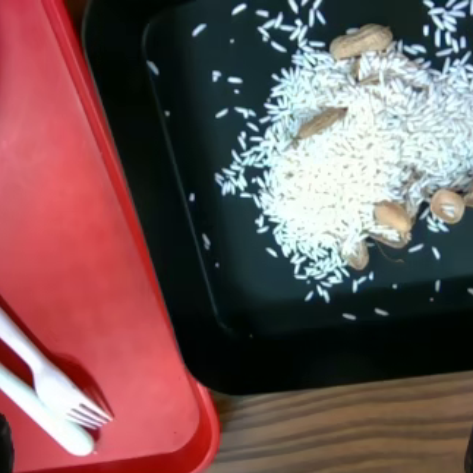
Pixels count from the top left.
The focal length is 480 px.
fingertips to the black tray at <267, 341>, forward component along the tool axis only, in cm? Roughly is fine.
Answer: ~15 centimetres
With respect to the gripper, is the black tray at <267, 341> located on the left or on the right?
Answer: right
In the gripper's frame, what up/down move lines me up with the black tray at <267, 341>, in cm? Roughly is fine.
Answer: down by 8 centimetres
